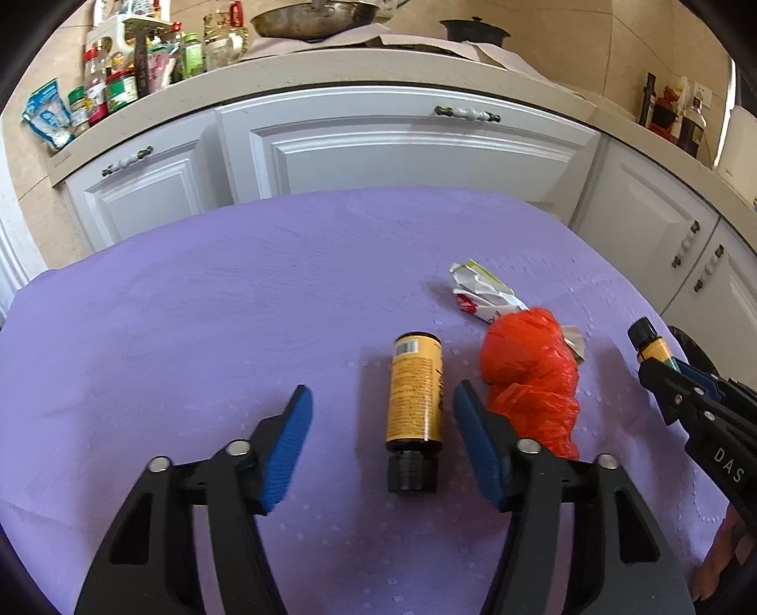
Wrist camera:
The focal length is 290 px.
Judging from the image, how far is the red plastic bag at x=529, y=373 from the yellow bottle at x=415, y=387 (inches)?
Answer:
Around 1.9 in.
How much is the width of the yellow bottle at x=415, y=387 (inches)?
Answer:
Around 0.9 in.
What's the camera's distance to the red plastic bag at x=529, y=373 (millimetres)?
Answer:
Around 102 mm.
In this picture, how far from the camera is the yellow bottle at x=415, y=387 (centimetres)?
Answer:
Around 11.7 cm.
